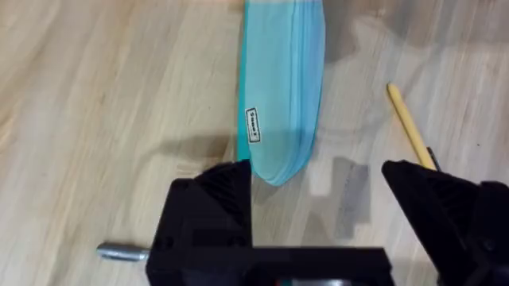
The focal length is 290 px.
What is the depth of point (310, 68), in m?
0.243
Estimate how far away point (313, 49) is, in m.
0.246
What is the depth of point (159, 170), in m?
0.315
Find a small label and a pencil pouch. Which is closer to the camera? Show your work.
Small label: pixel (251, 114), depth ≈ 28.1 cm
Pencil pouch: pixel (283, 44), depth ≈ 24.8 cm
Comparison: 24.8 < 28.1
Answer: pencil pouch
